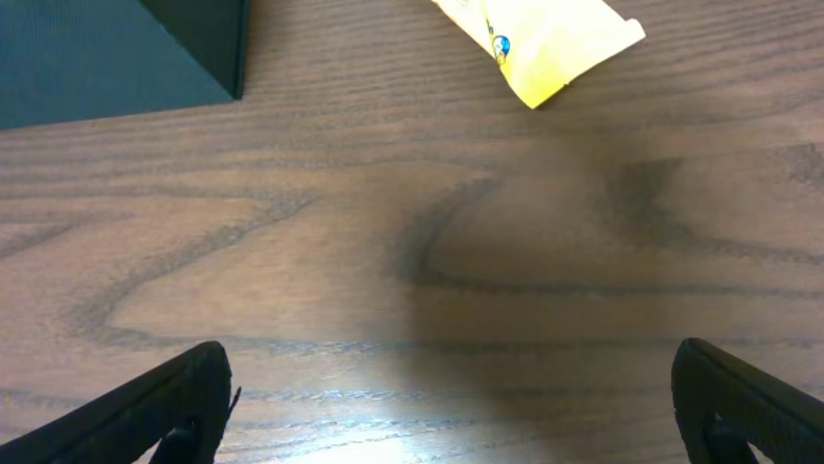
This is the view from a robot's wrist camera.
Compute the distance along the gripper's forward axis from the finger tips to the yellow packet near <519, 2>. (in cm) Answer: 13.8 cm.
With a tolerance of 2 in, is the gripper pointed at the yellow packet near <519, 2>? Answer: No.
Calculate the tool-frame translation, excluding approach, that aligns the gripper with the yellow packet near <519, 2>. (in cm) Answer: Right: 3.1 cm, up: 7.1 cm.
